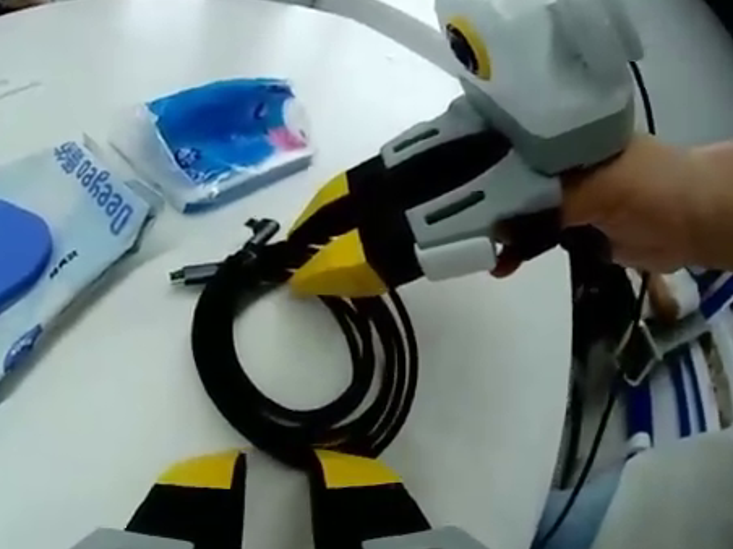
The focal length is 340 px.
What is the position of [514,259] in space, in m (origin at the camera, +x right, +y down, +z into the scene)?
(0.070, -0.007, 0.150)

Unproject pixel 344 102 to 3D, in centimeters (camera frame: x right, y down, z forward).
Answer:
(-1.8, -20.5, 37.5)

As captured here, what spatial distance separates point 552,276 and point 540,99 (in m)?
0.330

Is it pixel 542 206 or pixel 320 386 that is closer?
pixel 542 206

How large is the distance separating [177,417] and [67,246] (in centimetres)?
10.1

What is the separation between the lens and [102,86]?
212mm

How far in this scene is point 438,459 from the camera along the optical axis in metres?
0.165

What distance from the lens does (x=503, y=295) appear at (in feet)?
0.938

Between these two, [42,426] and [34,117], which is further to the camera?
[34,117]

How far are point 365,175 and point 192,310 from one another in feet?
0.360

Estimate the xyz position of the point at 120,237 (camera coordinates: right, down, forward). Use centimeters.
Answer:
(-11.6, -1.9, 13.4)

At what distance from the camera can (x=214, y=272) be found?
153 mm

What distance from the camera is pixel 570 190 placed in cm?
11.9

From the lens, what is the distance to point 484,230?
0.407ft

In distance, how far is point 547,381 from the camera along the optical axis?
0.252 metres

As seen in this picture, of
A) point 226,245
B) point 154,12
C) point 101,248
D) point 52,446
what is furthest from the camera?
point 154,12

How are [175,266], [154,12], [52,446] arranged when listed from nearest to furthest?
[52,446] → [175,266] → [154,12]

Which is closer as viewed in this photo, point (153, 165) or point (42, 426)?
point (42, 426)

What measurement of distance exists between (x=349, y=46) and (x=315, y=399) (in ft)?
2.325

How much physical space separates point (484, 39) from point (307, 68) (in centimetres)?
39.1

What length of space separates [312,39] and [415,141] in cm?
53.4

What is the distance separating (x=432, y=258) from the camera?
5.17 inches

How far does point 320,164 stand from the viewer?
0.265 metres
